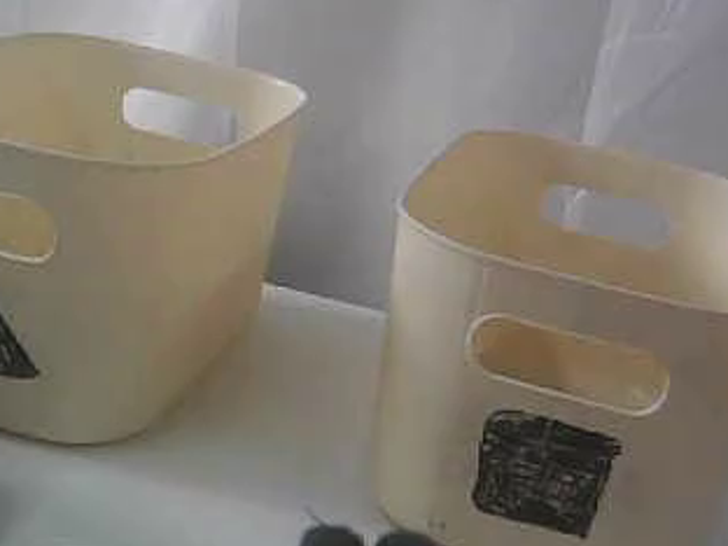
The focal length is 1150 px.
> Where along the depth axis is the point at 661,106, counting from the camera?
~76.3 centimeters.
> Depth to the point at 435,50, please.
~78.0 centimeters.
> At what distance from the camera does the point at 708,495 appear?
~47.6 centimeters.
